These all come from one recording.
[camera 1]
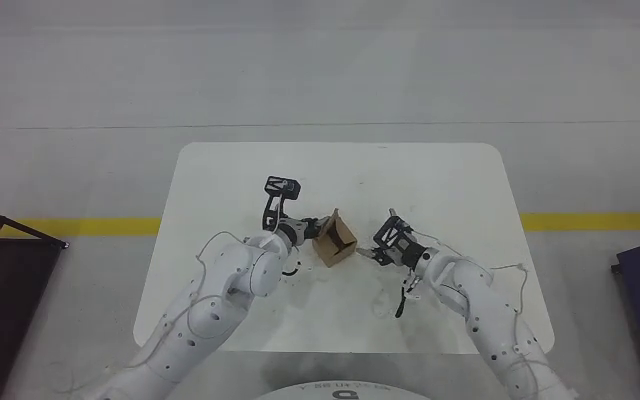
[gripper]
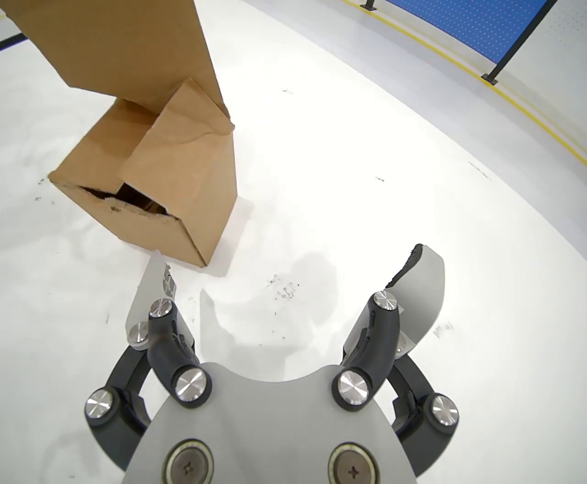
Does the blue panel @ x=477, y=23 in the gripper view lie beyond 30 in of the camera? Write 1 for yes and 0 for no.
1
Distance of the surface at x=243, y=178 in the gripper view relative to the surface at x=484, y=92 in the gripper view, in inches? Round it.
approximately 95 in
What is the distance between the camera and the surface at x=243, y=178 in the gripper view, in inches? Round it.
approximately 9 in
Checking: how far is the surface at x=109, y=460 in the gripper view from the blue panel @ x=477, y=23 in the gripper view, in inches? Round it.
approximately 115 in
